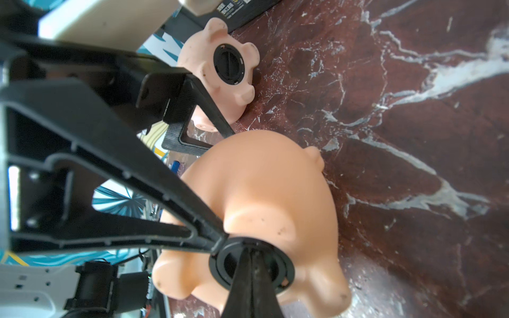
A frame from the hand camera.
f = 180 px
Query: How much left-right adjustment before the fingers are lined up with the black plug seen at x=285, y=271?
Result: Around 16 mm right.
